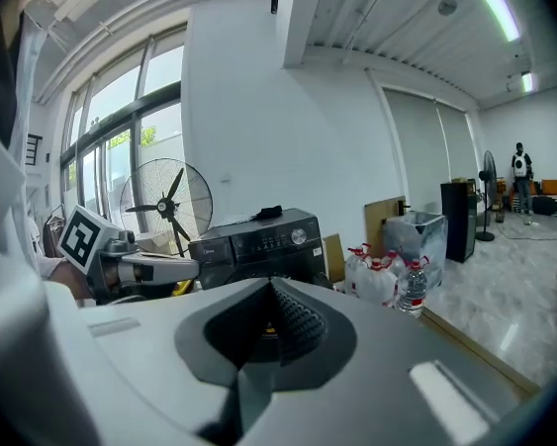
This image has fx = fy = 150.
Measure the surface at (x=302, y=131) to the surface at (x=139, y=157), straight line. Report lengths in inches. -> 85.0 in.
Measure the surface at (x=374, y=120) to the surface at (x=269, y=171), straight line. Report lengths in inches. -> 55.4 in.
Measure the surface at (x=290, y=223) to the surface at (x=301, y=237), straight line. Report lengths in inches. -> 3.0 in.
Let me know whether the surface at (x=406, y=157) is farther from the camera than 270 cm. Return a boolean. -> False
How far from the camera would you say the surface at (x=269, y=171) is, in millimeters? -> 1350 mm.
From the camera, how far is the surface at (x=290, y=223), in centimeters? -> 63.9 cm.
